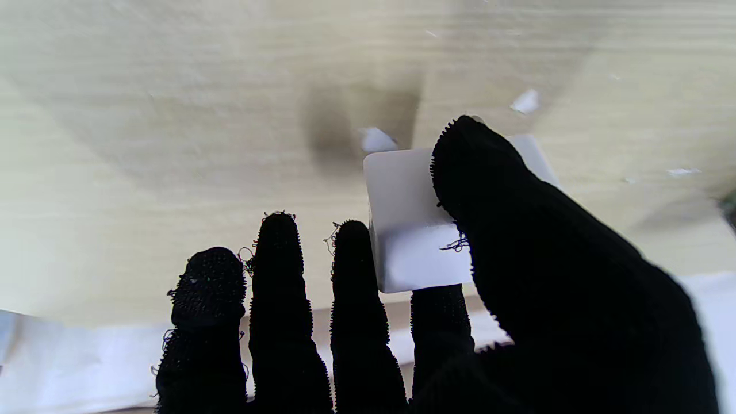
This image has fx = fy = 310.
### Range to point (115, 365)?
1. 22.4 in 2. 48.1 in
1

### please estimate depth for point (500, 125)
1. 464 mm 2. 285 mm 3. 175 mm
3

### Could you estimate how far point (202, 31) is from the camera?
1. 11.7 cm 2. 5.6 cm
1

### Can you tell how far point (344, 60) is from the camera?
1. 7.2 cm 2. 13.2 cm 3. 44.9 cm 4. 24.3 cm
2

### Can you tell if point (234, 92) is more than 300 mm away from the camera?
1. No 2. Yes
1

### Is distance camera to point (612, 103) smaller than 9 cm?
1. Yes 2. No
2

